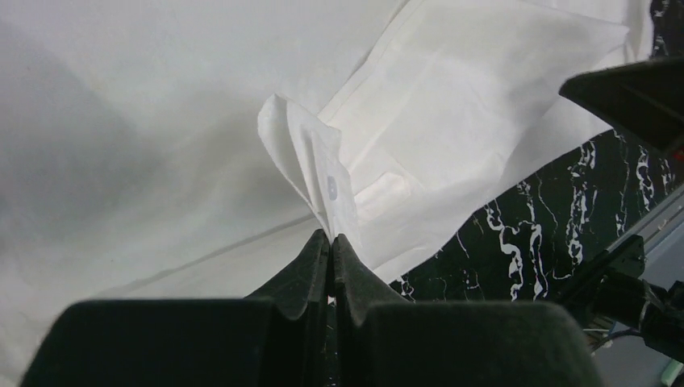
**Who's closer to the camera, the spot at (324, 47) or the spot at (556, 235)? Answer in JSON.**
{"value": "spot at (324, 47)"}

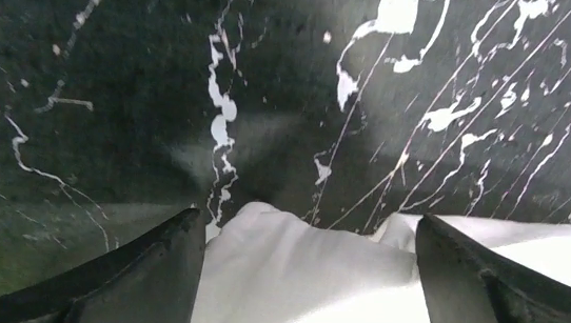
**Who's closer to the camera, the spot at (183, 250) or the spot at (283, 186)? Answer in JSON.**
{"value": "spot at (183, 250)"}

